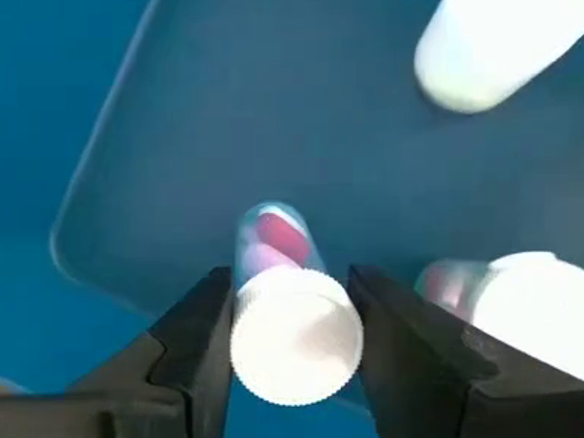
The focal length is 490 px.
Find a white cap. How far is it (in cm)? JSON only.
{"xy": [298, 329], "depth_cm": 8.8}
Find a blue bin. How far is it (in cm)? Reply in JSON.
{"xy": [215, 45], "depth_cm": 16.4}
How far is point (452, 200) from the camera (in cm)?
15.3
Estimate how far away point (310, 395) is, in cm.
9.1
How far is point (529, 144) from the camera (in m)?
0.153
